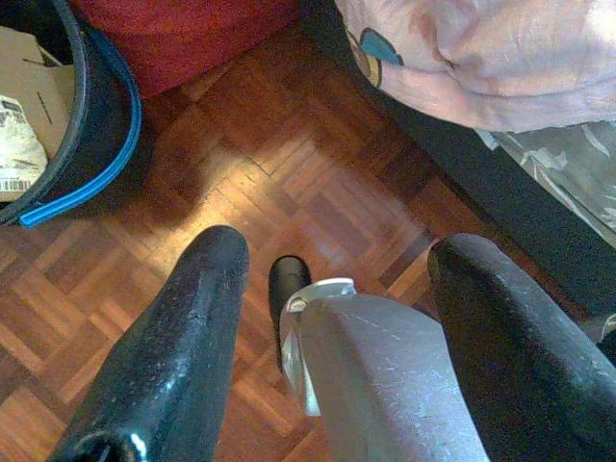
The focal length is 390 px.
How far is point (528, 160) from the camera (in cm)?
43.3
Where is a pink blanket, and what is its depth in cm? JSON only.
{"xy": [488, 64], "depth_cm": 31.8}
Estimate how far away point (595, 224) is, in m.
0.43
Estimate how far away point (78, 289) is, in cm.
63.0
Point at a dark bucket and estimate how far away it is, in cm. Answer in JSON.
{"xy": [112, 115], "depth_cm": 41.2}
